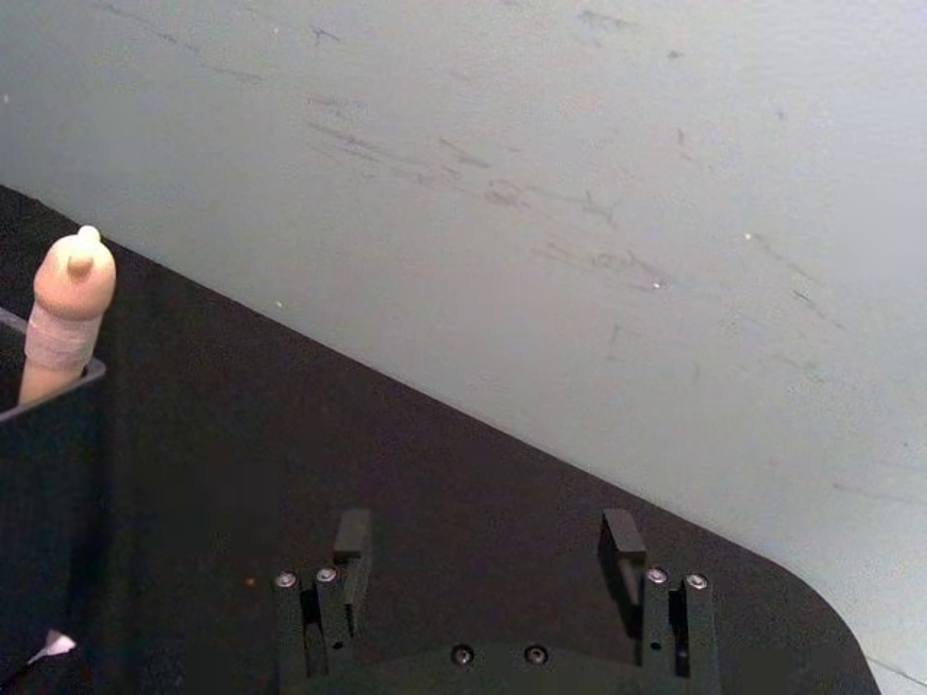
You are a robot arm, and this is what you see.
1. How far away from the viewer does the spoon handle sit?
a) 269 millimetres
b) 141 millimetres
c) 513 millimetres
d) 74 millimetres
b) 141 millimetres
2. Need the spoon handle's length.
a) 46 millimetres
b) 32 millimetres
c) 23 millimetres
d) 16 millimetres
a) 46 millimetres
